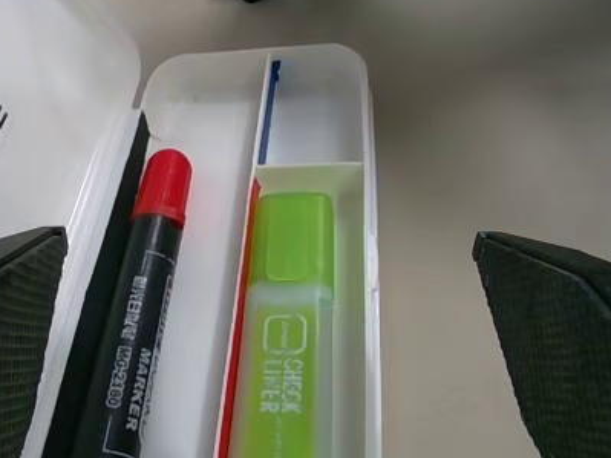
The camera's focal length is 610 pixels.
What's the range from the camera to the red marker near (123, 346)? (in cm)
16.4 cm
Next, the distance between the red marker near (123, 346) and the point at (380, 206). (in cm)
9.1 cm
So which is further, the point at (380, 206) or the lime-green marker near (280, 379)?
the point at (380, 206)
